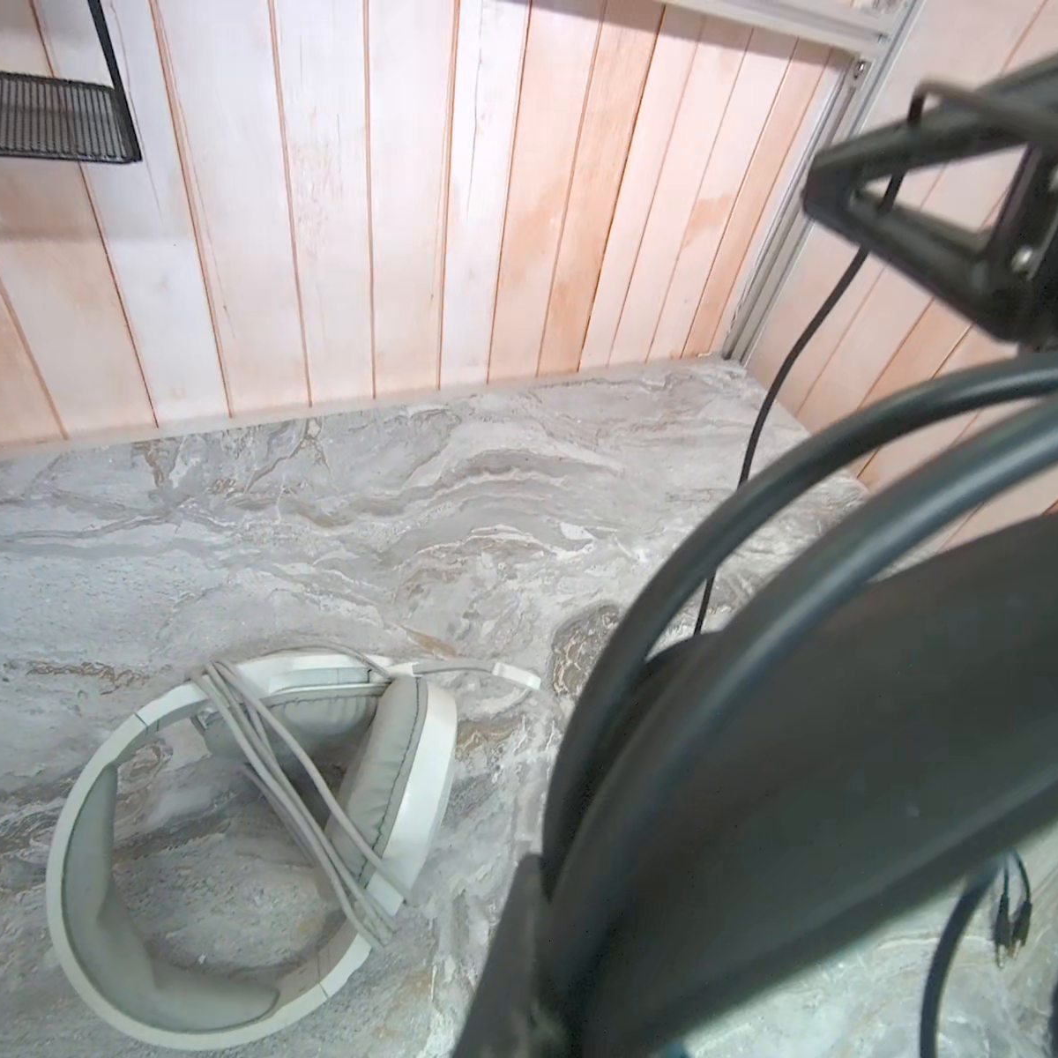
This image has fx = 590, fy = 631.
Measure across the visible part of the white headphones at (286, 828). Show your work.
True span: about 16.8 cm
Edge pixels: (120, 726), (402, 899)
Span in pixels = sqrt((402 - 120)^2 + (899 - 726)^2) = 331 px
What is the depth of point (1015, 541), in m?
0.070
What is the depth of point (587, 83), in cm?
57.1
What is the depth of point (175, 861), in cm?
34.7
